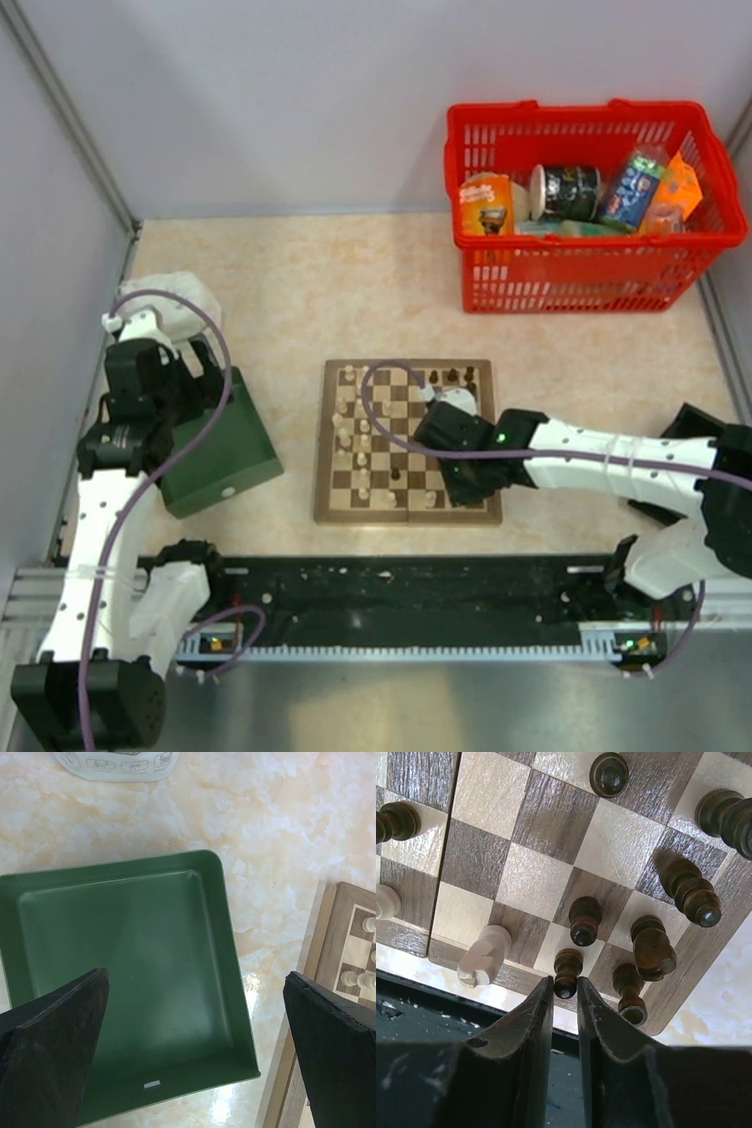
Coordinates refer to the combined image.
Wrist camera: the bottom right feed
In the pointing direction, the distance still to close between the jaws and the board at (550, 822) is 0.043 meters.
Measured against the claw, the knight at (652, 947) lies right.
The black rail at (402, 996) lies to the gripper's left.
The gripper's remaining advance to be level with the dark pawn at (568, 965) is 0.011 meters.
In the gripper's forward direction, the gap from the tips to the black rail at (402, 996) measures 0.033 meters.
